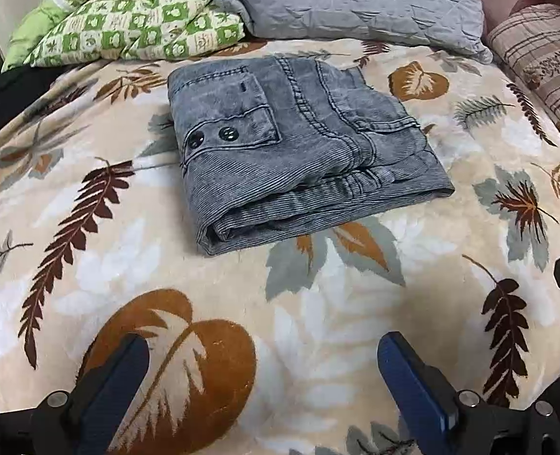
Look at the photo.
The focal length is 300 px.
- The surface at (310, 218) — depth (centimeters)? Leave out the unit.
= 22.7
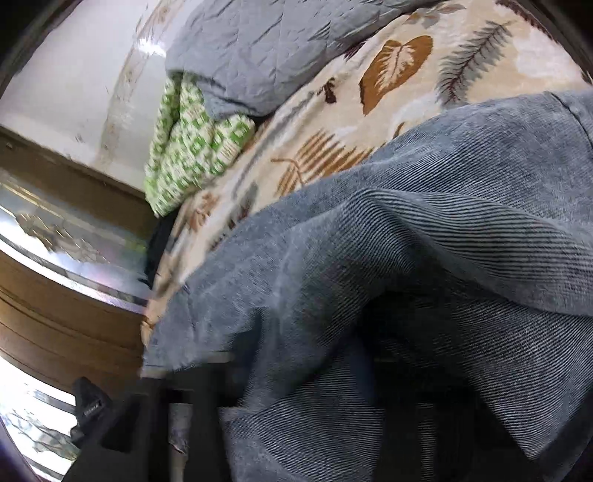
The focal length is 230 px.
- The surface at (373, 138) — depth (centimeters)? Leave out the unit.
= 17.7
